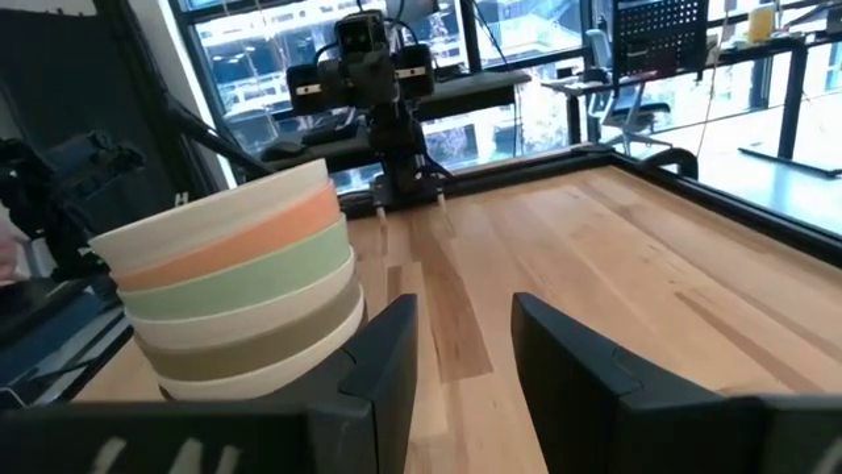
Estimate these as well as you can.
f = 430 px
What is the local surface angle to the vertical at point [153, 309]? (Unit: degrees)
~6 deg
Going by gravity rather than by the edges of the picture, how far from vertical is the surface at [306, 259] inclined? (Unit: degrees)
~1 deg
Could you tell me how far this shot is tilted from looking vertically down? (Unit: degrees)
~67 deg
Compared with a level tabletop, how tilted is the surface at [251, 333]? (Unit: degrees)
~88 deg
